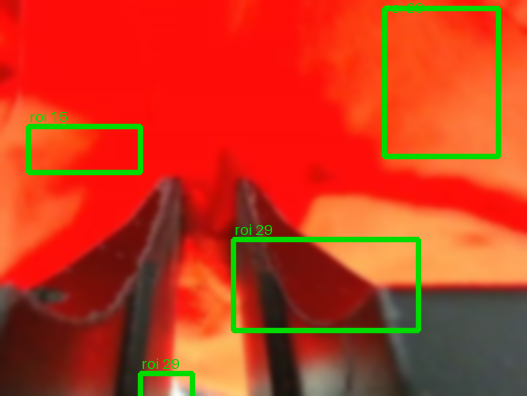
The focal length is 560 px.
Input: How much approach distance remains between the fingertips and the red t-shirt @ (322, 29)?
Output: 3.4 cm
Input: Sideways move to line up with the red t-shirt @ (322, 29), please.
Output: 3.1 cm to the right
